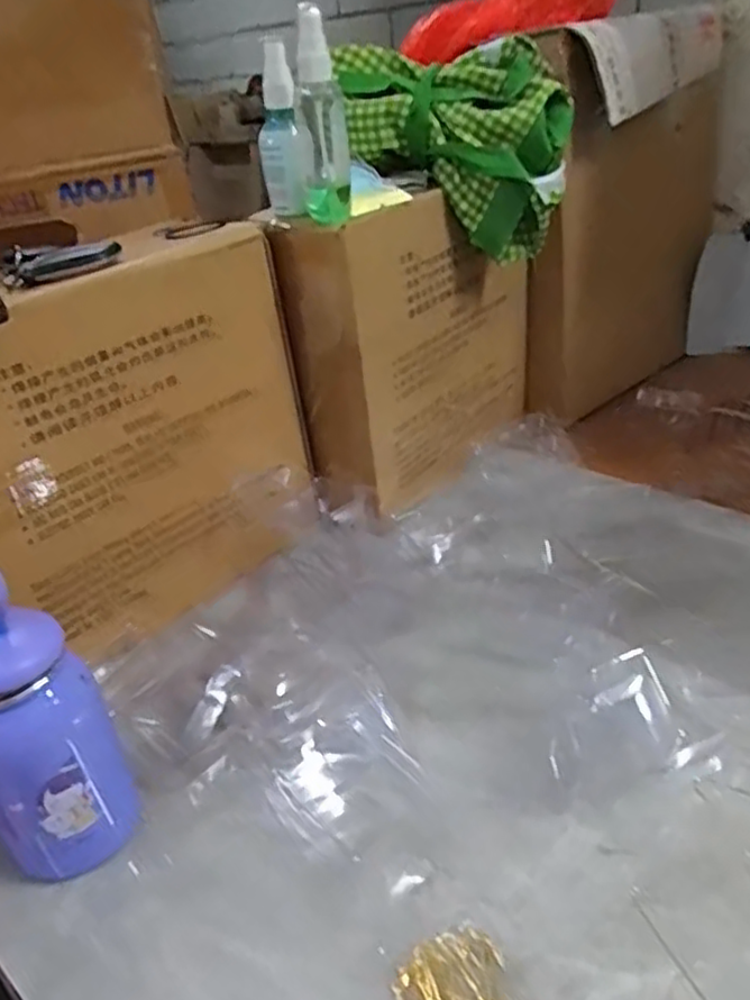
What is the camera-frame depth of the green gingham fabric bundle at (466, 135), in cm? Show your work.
Opposite edges: (345, 120), (573, 120)
Physical size parallel to the image plane ≈ 19.3 cm
Size in pixels = 573 − 345 = 228 px
Focal length ≈ 760 px
Depth = focal length × physical size ÷ size in pixels = 760 × 19.3 ÷ 228 = 64.3 cm
